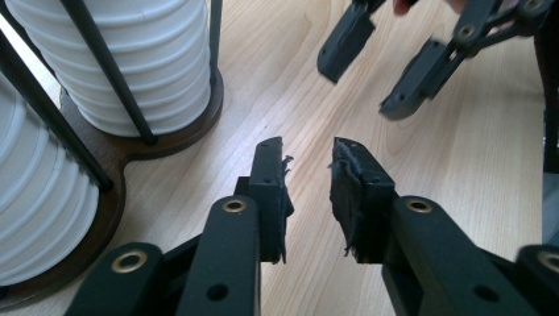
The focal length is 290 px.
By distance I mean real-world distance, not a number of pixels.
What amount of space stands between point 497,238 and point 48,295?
282 mm

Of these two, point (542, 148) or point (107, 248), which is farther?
point (542, 148)

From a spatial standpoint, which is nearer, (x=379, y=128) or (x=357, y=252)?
(x=357, y=252)

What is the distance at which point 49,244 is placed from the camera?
12.9 cm

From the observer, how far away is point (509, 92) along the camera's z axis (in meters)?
0.287

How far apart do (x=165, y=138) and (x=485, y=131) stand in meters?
0.269

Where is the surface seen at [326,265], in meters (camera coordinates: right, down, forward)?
(0.029, 0.066, 0.176)

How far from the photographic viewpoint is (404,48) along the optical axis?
0.955 feet

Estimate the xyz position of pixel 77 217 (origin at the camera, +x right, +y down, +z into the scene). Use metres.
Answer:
(-0.098, 0.029, 0.138)

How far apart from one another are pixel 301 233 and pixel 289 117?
90 mm

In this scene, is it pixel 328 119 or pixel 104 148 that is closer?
pixel 104 148

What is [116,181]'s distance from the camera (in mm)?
168

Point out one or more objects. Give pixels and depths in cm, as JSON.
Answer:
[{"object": "cups", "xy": [144, 59], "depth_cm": 13.2}]

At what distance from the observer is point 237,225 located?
0.066 metres

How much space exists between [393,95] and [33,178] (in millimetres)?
157

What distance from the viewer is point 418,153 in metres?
0.230

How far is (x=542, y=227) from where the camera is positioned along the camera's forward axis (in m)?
0.219

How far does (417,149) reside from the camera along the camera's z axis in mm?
231
